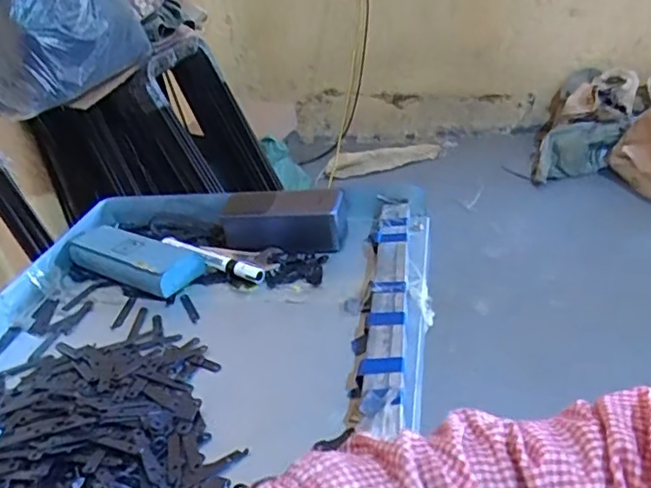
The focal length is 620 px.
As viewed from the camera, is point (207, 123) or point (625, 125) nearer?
point (207, 123)

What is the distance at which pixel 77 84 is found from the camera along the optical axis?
4.279 feet

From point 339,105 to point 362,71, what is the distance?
203mm

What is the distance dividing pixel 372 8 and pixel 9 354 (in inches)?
75.60

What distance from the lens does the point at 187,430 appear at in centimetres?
45.4

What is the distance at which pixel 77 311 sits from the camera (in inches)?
24.47

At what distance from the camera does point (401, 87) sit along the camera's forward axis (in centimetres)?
263.3

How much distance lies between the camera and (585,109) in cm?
237.2

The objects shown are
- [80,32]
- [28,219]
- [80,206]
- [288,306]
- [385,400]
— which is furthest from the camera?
[80,206]

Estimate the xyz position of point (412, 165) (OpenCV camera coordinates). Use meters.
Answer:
(0.364, -0.332, 2.592)

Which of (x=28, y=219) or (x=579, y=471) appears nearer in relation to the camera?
(x=579, y=471)

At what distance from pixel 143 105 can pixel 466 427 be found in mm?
1369

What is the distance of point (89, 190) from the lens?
5.478 feet

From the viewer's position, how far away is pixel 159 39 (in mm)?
1554

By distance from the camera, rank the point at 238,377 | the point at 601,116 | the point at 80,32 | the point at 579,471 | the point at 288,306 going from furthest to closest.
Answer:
the point at 601,116 > the point at 80,32 > the point at 288,306 > the point at 238,377 > the point at 579,471

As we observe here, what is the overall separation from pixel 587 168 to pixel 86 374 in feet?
7.156

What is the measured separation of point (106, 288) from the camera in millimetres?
654

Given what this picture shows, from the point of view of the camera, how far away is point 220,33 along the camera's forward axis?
2621mm

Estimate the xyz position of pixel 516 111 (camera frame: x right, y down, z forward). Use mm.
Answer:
(809, -563, 2606)

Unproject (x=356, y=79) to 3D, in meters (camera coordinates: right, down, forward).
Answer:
(0.128, -0.678, 2.535)

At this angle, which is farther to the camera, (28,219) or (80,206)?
(80,206)

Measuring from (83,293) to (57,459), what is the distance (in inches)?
9.88

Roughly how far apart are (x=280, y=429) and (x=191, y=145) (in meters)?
1.226
